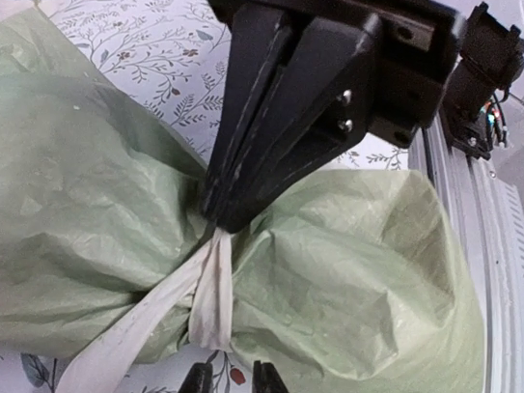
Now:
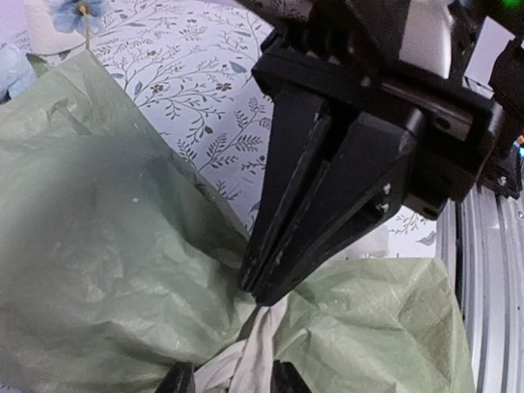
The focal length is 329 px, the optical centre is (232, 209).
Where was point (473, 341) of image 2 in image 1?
hidden
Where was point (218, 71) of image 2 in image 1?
[185, 39]
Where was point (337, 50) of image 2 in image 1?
out of view
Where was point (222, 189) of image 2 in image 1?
[190, 145]
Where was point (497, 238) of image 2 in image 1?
[471, 196]
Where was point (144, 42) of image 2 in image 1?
[110, 14]
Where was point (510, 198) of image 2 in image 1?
[481, 159]
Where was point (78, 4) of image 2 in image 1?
out of view
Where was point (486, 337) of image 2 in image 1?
hidden
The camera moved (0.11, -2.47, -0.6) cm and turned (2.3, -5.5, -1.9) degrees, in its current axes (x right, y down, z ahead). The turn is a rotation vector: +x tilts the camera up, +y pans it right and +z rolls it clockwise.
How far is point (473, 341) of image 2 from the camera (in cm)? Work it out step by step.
Same point in image 1: hidden, so can't triangulate
Depth ~ 20.0 cm
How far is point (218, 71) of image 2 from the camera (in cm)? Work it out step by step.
Same point in image 1: (185, 39)
Lens distortion: too large to triangulate
Depth ~ 37.7 cm
